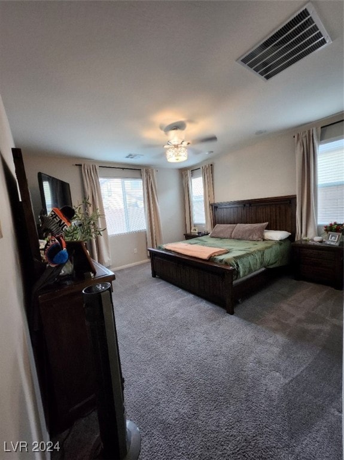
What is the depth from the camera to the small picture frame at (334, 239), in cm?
268.2
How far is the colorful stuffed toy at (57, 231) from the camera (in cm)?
115.7
